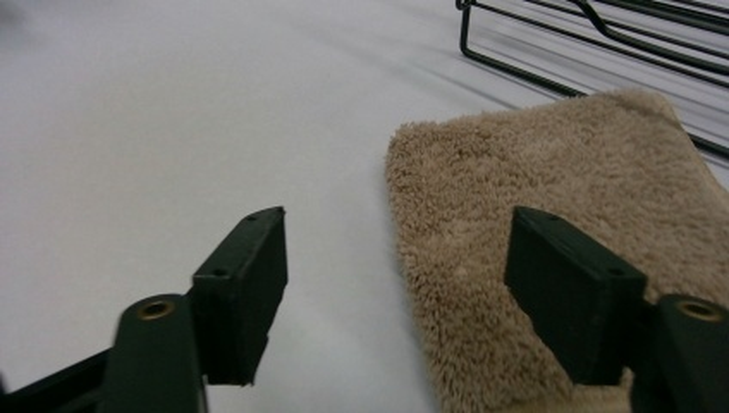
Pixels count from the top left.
Question: How far is the tan towel seen at <547, 171> from where the picture was taken?
(1) 5 cm (2) 16 cm (3) 9 cm
Answer: (2) 16 cm

Question: How far is the point at <147, 104> from where the picture was taken?
(1) 23 cm (2) 11 cm
Answer: (1) 23 cm

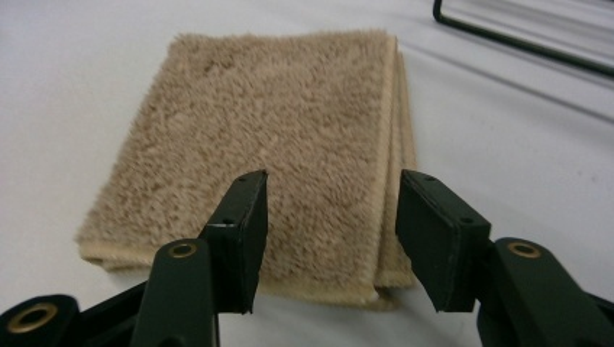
Question: How far is the folded tan towel seen at <283, 136> from where the picture was taken?
(1) 13 cm (2) 25 cm
Answer: (1) 13 cm

Question: How far is the point at <217, 260> from where the picture was taken?
(1) 3 cm (2) 11 cm (3) 7 cm (4) 5 cm
Answer: (3) 7 cm

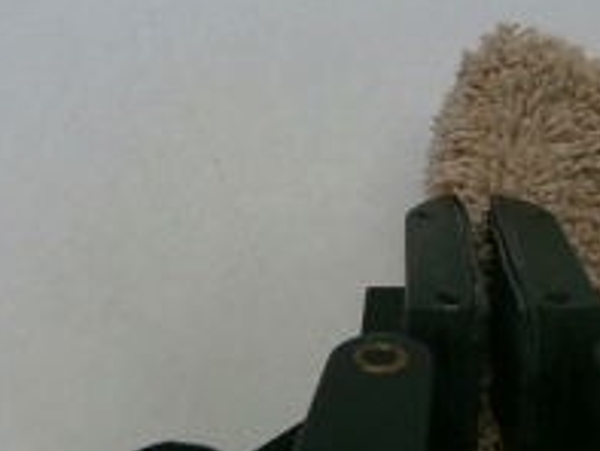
Question: How far is the point at <68, 281> from where the picture was taken?
(1) 64 cm (2) 17 cm (3) 33 cm (4) 123 cm
Answer: (2) 17 cm

Question: How far is the point at <476, 25> from where the picture was taken?
(1) 8 cm (2) 17 cm
Answer: (2) 17 cm

